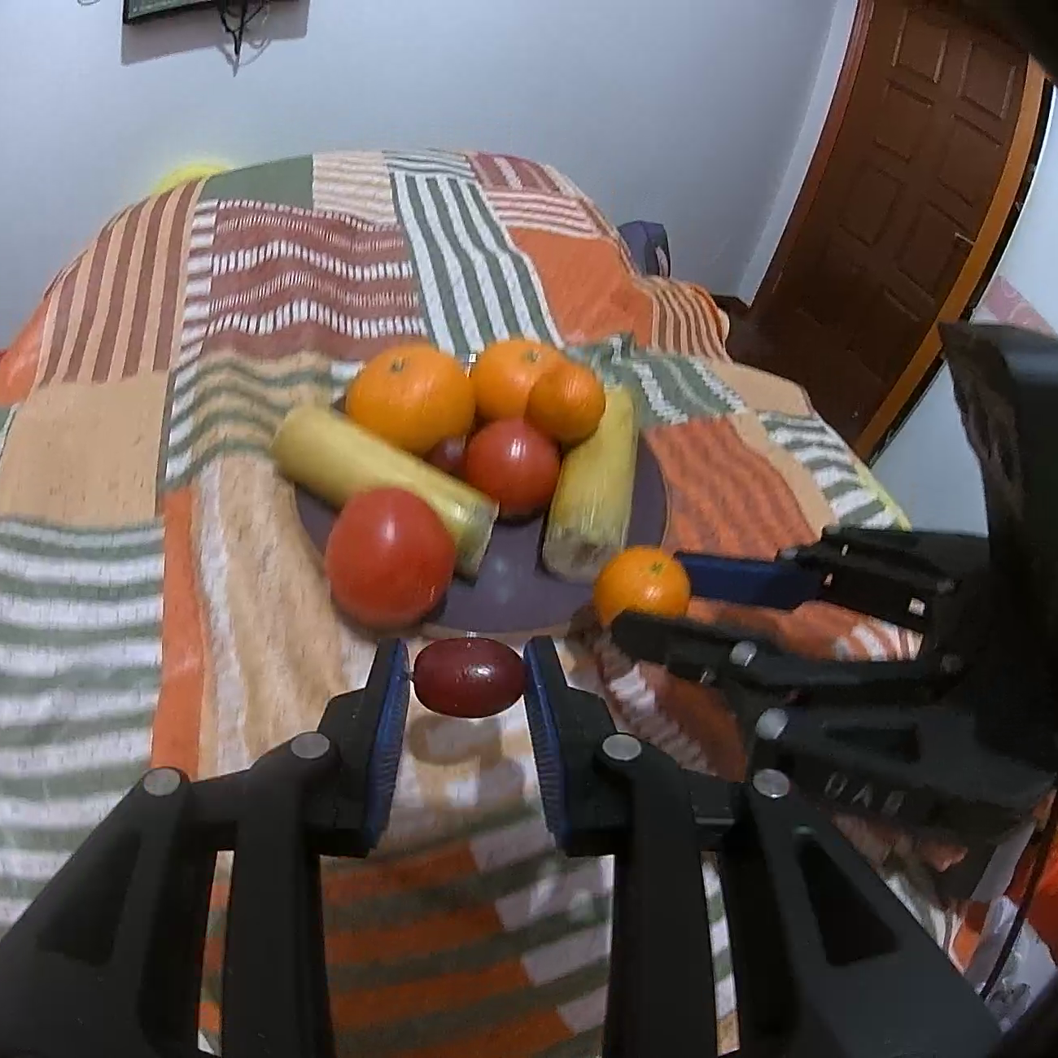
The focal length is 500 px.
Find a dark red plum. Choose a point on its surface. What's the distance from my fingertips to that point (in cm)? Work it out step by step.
Where the fingertips would meet: at (469, 655), depth ≈ 13.1 cm
Dark red plum: at (469, 678), depth ≈ 11.0 cm
Ahead = object depth - fingertip depth = 11.0 - 13.1 = -2.1 cm
Right of the fingertips ≈ 0.0 cm
Down from the fingertips ≈ 0.0 cm
Total distance = sqrt(ahead^2 + right^2 + down^2) = sqrt((-2.1)^2 + 0.0^2 + 0.0^2) = 2.1 cm
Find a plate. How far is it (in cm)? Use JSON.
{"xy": [509, 599], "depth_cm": 21.7}
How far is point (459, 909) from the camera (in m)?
0.130
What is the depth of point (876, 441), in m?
0.974
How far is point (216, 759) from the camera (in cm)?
16.0
